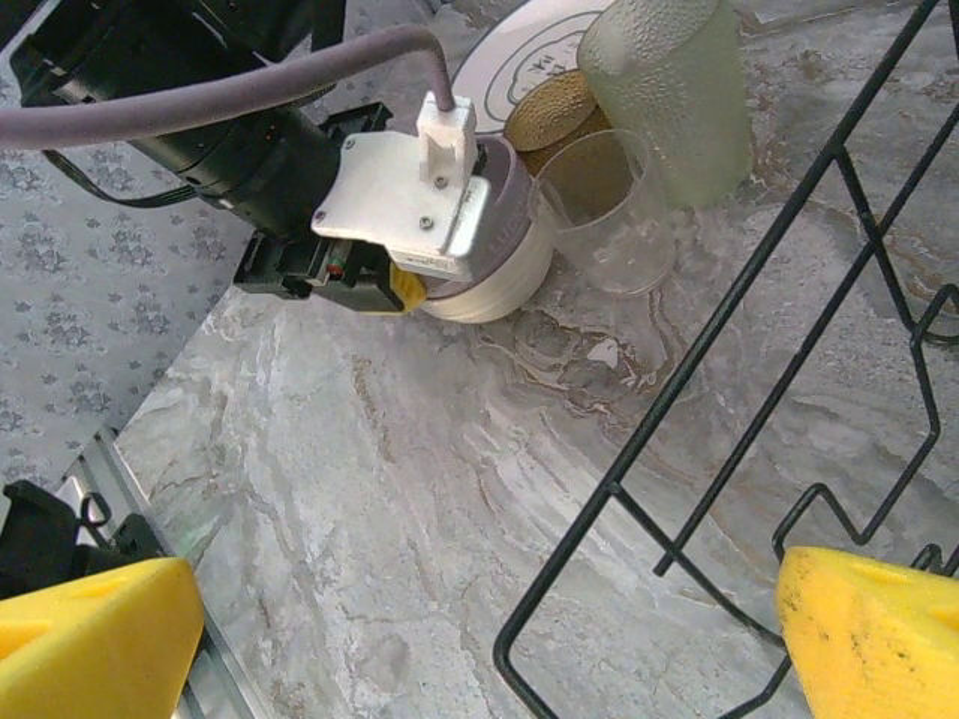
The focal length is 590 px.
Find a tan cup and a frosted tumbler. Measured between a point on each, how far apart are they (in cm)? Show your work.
Tan cup: at (558, 113), depth: about 38.1 cm
Frosted tumbler: at (657, 59), depth: about 28.6 cm
Difference across the image: about 3.9 cm
Depth difference = 38.1 - 28.6 = 9.5 cm
Distance = sqrt(difference across the image^2 + depth difference^2) = sqrt(3.9^2 + 9.5^2) = 10.3 cm
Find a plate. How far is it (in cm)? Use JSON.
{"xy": [531, 48], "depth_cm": 54.9}
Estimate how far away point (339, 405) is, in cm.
47.3
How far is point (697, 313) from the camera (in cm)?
33.4
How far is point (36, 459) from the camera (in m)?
0.675
